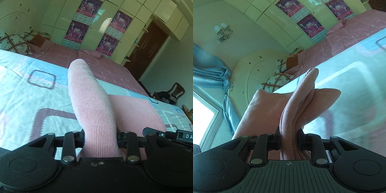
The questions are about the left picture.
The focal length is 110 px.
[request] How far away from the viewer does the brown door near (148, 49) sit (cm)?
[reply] Approximately 297 cm
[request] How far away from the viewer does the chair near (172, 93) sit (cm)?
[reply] Approximately 229 cm
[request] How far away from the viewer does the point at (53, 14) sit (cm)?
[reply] Approximately 166 cm
